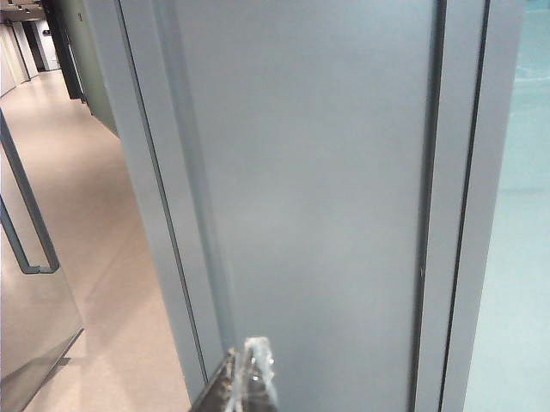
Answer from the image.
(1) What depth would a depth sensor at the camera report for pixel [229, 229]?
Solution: 14.1 inches.
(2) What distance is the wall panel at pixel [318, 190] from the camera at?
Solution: 13.4 inches.
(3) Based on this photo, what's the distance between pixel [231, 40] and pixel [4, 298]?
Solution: 60.5 inches.
